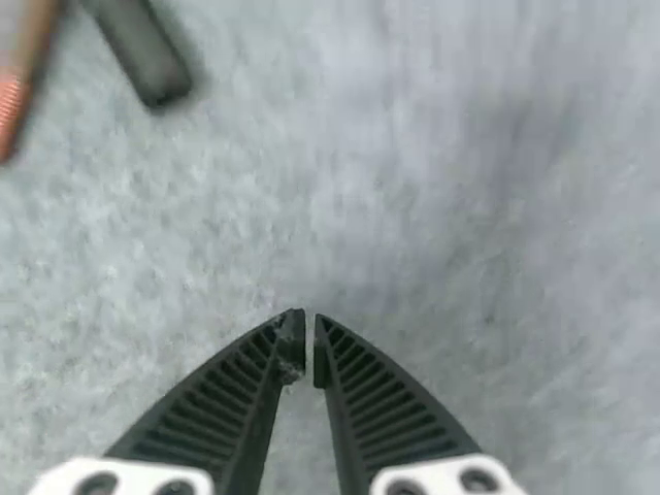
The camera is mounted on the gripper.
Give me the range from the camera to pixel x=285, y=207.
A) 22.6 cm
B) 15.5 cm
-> B
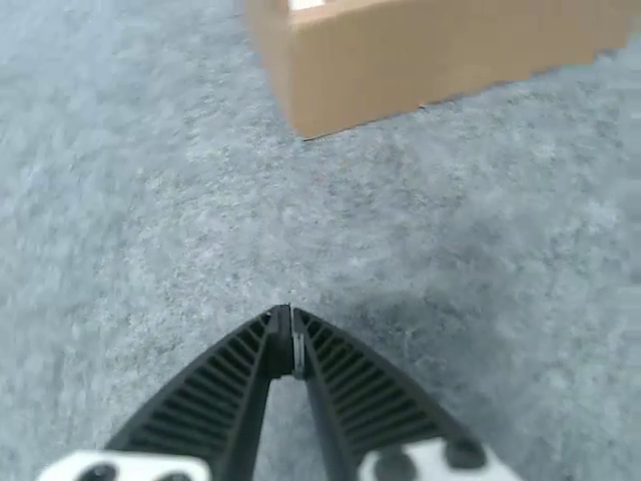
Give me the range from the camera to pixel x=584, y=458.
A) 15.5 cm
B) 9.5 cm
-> A
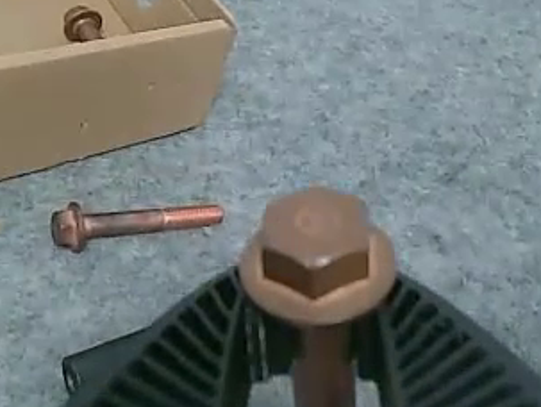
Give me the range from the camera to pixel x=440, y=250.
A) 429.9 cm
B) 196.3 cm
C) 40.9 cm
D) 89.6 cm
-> C
